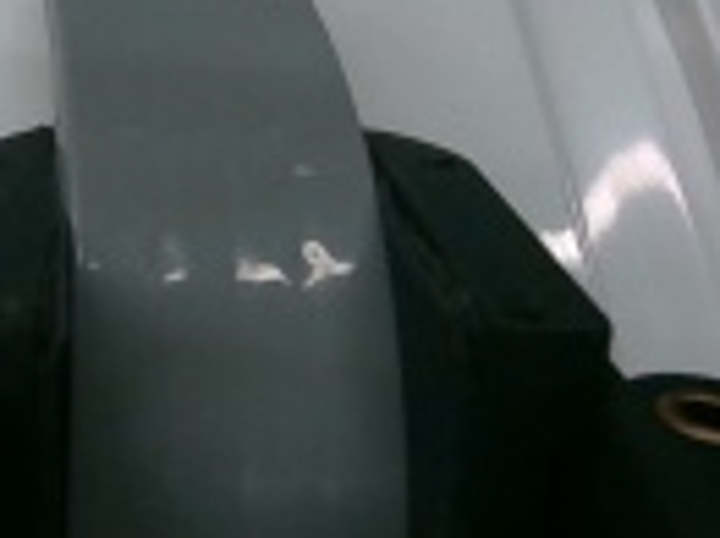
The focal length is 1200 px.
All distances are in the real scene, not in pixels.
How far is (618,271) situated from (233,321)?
10.4cm

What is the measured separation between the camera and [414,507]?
86mm

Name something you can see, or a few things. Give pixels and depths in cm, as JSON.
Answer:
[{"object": "arched grey handle", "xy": [206, 255], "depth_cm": 8.6}]

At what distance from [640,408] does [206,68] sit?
0.04m

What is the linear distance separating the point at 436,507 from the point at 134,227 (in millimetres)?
28

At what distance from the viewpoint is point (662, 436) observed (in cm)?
7.5

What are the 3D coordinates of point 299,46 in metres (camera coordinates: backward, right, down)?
(-0.106, -0.006, -0.020)

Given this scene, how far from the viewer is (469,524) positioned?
0.269ft

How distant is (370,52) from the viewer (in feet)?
0.63

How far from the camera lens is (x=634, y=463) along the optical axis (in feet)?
0.24

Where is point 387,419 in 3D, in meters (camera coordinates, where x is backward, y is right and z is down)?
(-0.086, 0.001, 0.010)

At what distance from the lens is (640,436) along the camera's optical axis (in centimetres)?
7.5

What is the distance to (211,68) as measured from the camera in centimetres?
10.0

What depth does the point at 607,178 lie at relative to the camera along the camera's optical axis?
0.19 m
